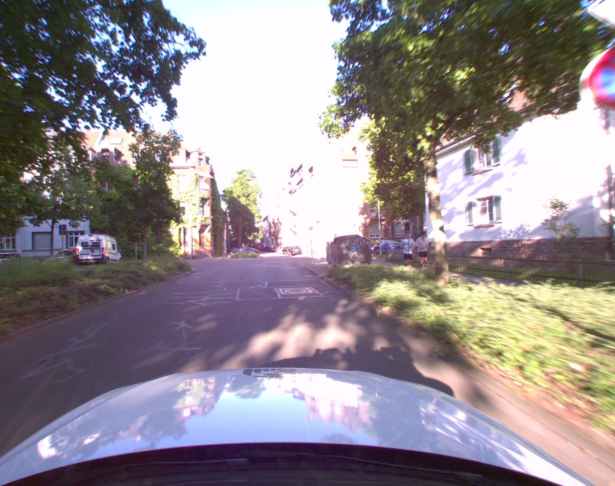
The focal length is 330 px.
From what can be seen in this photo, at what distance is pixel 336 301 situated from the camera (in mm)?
8849

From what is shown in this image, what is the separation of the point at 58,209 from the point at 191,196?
15096mm

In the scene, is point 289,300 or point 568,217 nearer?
point 289,300

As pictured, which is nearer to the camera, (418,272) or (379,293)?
(379,293)

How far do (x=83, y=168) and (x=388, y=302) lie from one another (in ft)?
29.1

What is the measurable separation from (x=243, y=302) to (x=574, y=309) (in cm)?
680

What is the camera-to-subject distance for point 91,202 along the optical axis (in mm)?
27093

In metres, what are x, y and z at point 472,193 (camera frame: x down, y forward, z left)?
(-2.67, 19.05, -8.69)

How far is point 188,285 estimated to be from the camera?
506 inches

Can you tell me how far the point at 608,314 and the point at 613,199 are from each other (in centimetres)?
1241

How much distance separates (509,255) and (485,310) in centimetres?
763

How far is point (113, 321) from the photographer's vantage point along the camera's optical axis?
263 inches

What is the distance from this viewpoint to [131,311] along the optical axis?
7.81 meters

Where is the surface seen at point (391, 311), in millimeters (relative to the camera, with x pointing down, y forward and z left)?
(1374, 6887, -1632)

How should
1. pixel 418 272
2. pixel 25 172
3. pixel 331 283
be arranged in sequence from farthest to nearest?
pixel 331 283 > pixel 418 272 > pixel 25 172

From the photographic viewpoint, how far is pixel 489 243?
18.1 meters

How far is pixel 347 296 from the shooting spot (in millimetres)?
9803

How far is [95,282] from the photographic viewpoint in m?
9.28

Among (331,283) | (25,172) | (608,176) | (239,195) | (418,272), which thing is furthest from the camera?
(239,195)

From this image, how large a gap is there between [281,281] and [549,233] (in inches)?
443

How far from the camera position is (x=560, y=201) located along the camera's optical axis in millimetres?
12852

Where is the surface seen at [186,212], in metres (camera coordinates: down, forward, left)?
(-3.70, 38.75, 15.12)

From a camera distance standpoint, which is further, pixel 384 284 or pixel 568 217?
pixel 568 217
